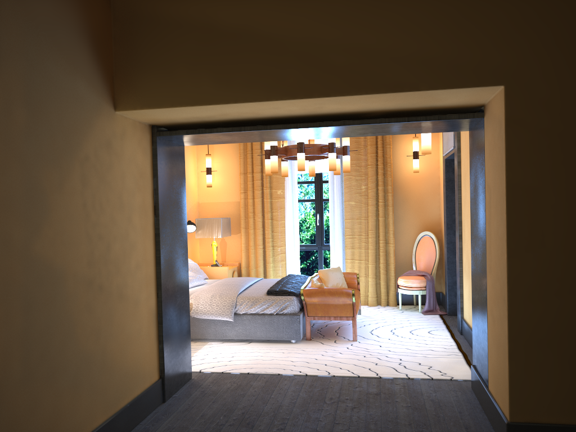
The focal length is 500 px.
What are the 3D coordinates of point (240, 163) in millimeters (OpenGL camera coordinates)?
(-760, 999, -7972)

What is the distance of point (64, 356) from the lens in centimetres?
277

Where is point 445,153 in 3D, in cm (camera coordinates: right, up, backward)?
(209, 97, -664)

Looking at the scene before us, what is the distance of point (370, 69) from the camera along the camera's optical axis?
3.07m

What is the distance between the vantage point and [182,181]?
442cm

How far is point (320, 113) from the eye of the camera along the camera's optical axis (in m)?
3.64

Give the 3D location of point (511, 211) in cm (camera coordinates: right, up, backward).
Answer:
(132, 9, -295)

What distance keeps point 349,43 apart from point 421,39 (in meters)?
0.43

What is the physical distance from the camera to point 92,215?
3076mm

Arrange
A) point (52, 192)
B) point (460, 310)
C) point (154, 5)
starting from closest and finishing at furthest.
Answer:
point (52, 192), point (154, 5), point (460, 310)

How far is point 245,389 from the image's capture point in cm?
422

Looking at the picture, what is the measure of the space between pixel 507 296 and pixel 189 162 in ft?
19.6

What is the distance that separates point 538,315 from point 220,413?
2.30 m

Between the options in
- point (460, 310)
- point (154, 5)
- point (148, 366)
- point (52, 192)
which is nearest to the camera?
point (52, 192)

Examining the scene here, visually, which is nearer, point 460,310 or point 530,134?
point 530,134

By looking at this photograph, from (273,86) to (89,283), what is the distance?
1668mm

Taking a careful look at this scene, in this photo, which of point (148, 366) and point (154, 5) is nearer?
point (154, 5)

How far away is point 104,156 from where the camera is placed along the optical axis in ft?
10.6

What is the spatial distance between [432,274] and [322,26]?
5060 millimetres

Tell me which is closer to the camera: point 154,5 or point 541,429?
point 541,429

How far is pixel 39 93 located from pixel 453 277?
18.8 ft

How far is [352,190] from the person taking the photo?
7.72 metres

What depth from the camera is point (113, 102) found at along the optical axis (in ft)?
11.0
